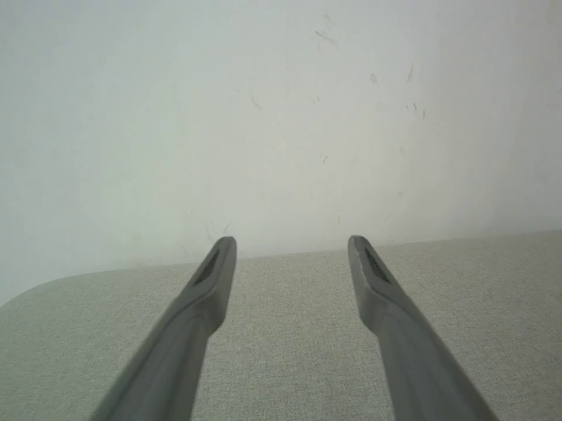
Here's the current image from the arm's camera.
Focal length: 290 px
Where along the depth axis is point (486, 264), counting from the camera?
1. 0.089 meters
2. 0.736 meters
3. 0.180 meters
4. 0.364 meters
4
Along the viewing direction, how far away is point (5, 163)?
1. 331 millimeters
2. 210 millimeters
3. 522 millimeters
3
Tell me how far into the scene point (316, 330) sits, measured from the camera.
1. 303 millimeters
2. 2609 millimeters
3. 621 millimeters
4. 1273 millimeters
1
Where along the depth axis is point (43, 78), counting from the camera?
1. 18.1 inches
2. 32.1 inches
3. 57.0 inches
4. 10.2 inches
1
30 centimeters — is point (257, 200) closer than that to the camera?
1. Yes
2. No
2
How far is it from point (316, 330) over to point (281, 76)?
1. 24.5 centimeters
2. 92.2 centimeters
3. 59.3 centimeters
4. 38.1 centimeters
4
